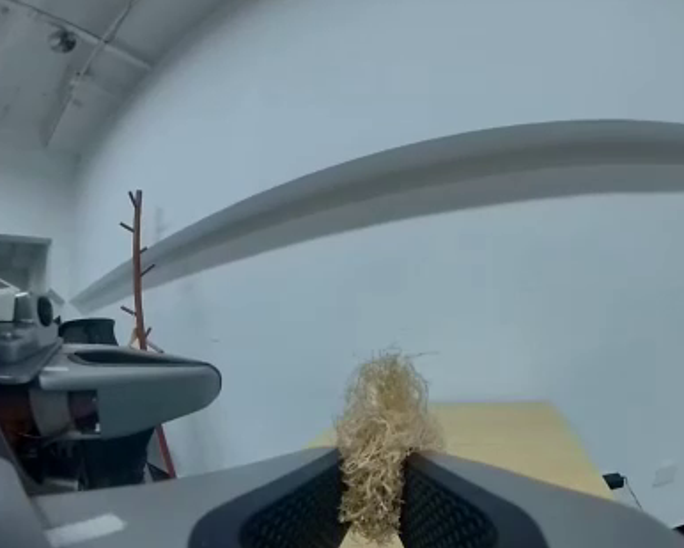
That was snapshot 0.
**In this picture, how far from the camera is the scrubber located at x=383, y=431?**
about 8.0 cm

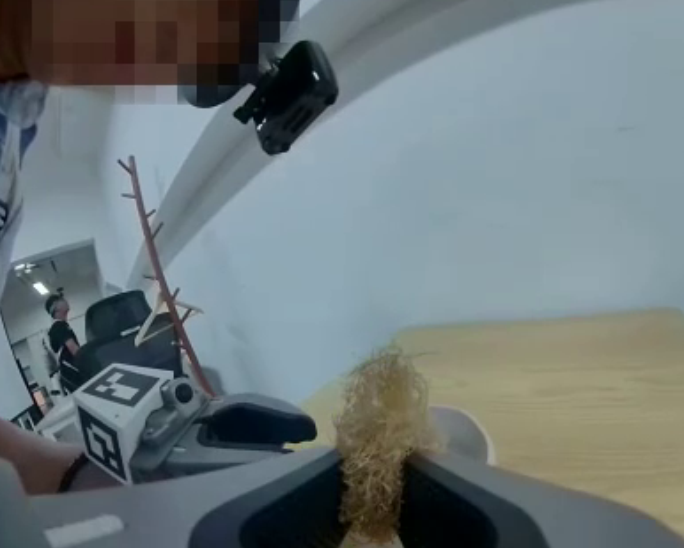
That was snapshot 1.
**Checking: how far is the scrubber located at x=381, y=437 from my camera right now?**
about 8.2 cm

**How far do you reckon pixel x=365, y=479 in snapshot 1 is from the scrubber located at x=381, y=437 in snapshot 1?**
about 1.7 cm

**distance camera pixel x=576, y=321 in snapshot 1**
about 36.6 cm

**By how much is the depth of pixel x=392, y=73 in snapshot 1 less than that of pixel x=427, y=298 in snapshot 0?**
23.7 cm

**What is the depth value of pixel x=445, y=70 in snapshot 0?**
about 64.3 cm

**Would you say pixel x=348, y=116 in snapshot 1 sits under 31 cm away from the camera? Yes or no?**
no

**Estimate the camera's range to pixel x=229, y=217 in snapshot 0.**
about 103.1 cm

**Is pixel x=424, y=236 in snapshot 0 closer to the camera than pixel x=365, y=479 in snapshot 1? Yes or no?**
no

